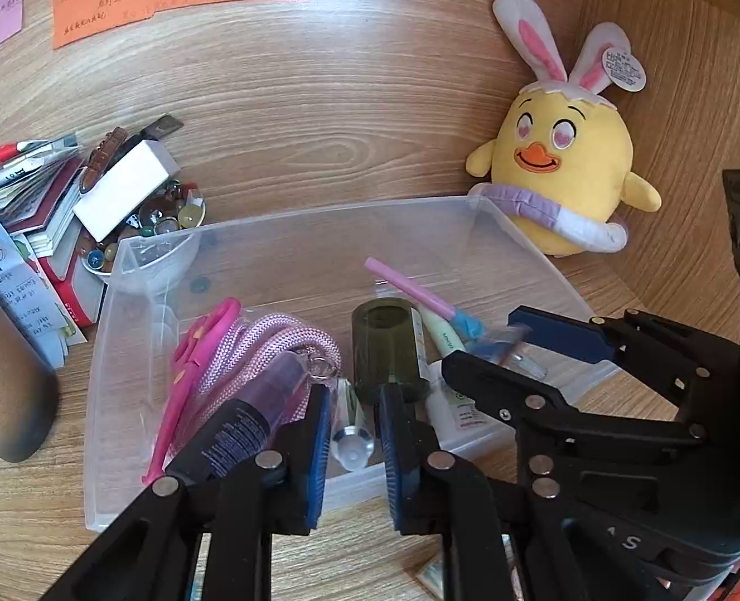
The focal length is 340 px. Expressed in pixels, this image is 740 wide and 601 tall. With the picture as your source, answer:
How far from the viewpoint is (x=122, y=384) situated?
127 mm

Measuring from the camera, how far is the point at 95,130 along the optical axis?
188 millimetres

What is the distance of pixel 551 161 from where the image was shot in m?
0.255

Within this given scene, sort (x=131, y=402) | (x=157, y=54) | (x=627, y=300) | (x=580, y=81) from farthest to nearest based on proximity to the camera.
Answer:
(x=627, y=300)
(x=580, y=81)
(x=157, y=54)
(x=131, y=402)

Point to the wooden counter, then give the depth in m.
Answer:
[359, 589], 0.125 m

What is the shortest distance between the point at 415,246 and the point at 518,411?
0.172m

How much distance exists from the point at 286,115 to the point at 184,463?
27.3cm

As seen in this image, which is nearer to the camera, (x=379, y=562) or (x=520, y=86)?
(x=379, y=562)

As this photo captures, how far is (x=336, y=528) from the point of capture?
0.148 metres

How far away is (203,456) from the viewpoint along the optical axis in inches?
4.08

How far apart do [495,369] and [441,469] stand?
0.202ft

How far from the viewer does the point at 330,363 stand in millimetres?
188

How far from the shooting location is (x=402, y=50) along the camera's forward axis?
0.822 ft

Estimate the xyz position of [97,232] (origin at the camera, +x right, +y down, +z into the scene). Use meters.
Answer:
(-0.188, -0.049, 0.180)

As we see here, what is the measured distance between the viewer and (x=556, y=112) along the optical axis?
241 mm

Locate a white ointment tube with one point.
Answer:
[351,439]

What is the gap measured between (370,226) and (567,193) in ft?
0.581

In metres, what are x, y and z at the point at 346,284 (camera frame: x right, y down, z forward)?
(-0.018, -0.013, 0.260)

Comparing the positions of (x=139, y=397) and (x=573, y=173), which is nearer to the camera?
(x=139, y=397)
